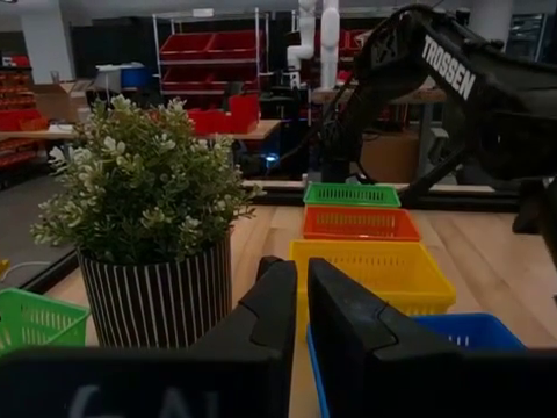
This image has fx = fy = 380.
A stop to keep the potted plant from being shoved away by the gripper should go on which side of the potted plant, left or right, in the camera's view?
left
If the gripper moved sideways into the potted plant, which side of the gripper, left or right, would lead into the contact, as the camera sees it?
left
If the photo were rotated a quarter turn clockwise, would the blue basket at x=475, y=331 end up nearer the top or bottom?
bottom
